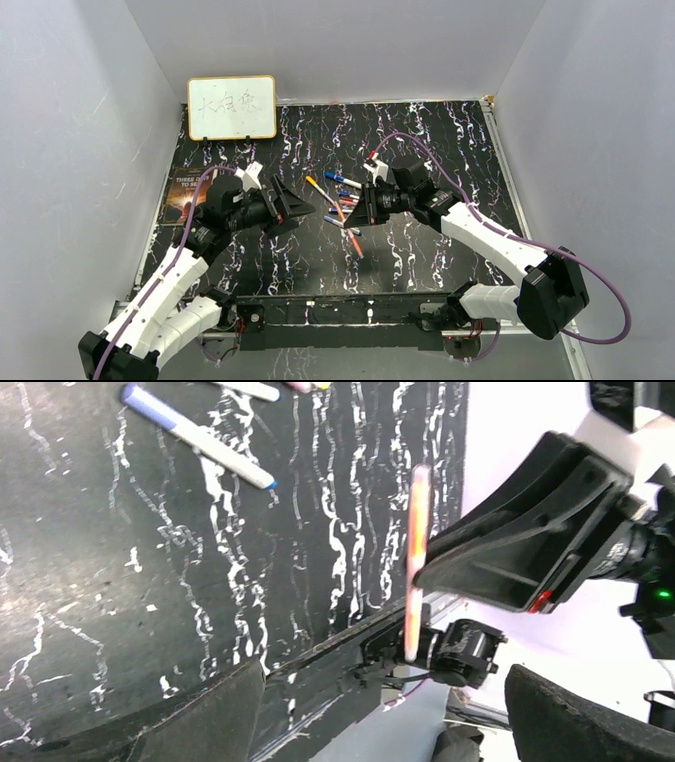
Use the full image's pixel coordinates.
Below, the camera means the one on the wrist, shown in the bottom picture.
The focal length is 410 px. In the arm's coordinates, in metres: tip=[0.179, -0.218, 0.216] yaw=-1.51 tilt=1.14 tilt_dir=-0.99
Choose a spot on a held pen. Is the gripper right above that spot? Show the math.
Held pen: at (415, 562)
Where the gripper would land: (85, 581)
Error right in the picture ≈ 0.098 m
Error up in the picture ≈ 0.008 m
Picture right, in the arm's axes = (cos(yaw), sin(yaw)) = (cos(-1.51), sin(-1.51)) = (0.061, -0.998)
Picture up, in the arm's axes = (-sin(yaw), cos(yaw)) = (0.998, 0.061)
Move = error right * picture right + error up * picture up = 0.098 * (0.061, -0.998) + 0.008 * (0.998, 0.061) = (0.014, -0.097) m
Target = tip + move = (0.179, -0.218) + (0.014, -0.097) = (0.193, -0.315) m
Length of the move = sqrt(0.014^2 + (-0.097)^2) = 0.098 m
Lined up (within 0.02 m)? 0.098 >= 0.02, so no
